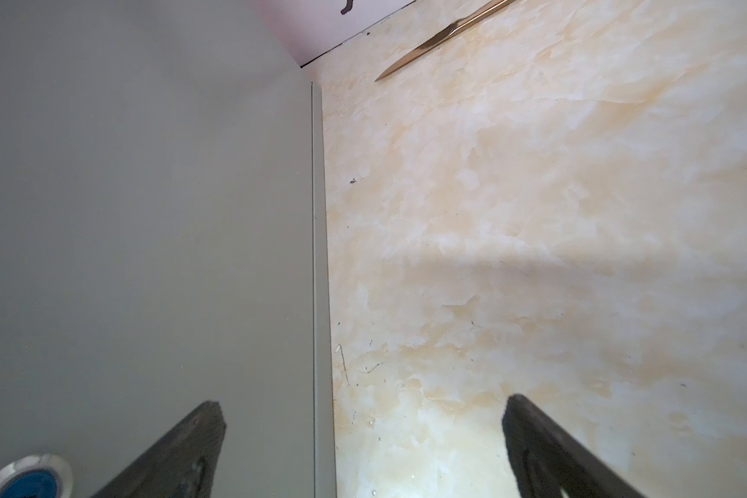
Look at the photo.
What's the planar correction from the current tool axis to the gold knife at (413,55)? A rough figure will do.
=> For the TCP to aim directly at the gold knife at (413,55), the required in-plane correction is 71 millimetres to the right and 124 millimetres up.
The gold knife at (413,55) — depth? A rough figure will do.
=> The distance between the lens and the gold knife at (413,55) is 374 millimetres.
